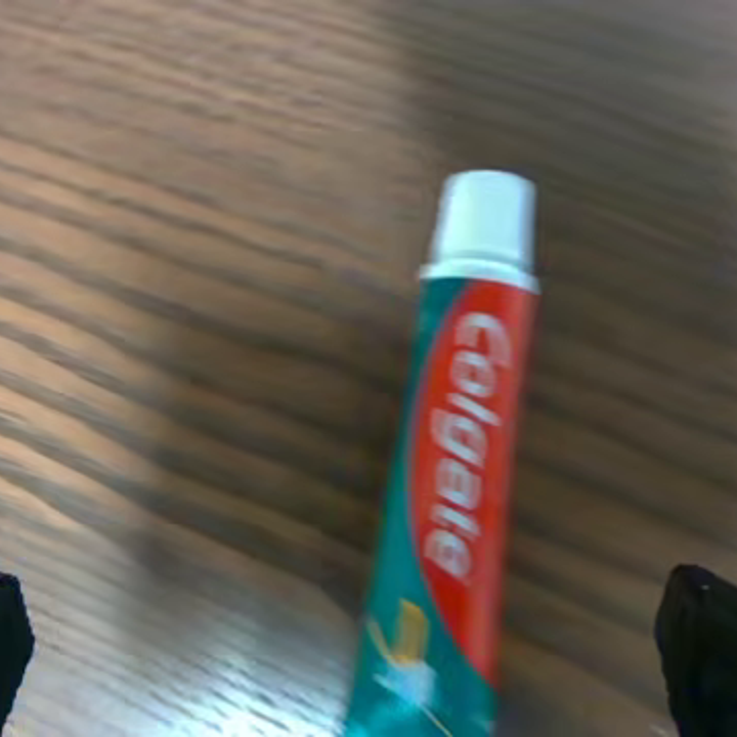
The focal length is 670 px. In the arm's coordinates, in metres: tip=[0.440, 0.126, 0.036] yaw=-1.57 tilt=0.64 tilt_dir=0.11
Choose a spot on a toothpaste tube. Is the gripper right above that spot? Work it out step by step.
Toothpaste tube: at (424, 682)
Spot straight below the gripper: (337, 569)
Error right in the image ≈ 0.017 m
Error up in the image ≈ -0.017 m
Image right, in the arm's axes = (cos(yaw), sin(yaw)) = (cos(-1.57), sin(-1.57)) = (0.001, -1.000)
Image up, in the arm's axes = (-sin(yaw), cos(yaw)) = (1.000, 0.001)
Move = error right × image right + error up × image up = 0.017 × (0.001, -1.000) + (-0.017) × (1.000, 0.001) = (-0.017, -0.017) m
New position = tip + move = (0.440, 0.126) + (-0.017, -0.017) = (0.423, 0.109) m
Length of the move = √((-0.017)² + (-0.017)²) = 0.024 m
Lined up (within 0.02 m)? 0.024 ≥ 0.02, so no
